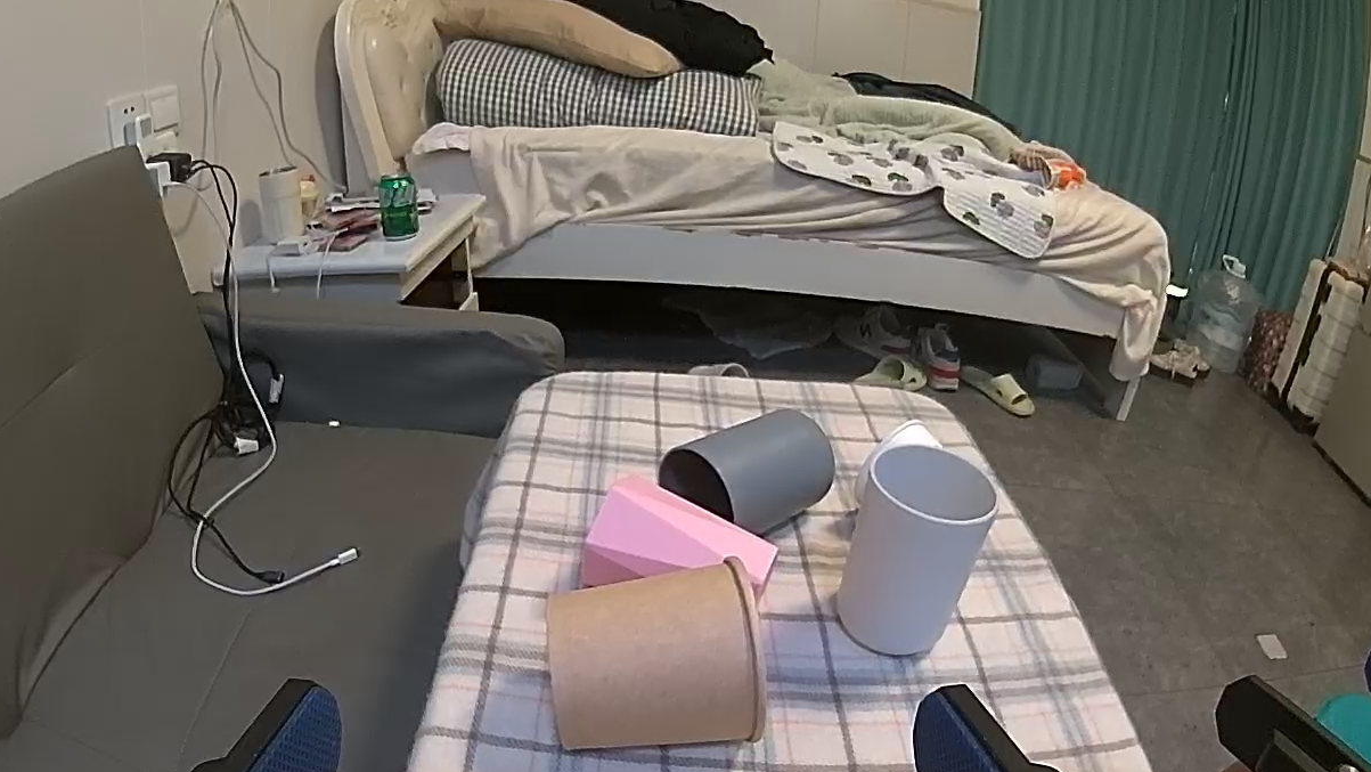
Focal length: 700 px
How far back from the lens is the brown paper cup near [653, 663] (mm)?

approx. 284 millimeters

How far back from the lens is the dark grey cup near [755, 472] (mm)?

approx. 417 millimeters

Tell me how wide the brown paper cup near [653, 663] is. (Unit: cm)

approx. 8.8 centimeters

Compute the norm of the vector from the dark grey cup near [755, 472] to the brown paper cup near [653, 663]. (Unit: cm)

approx. 17.0 centimeters

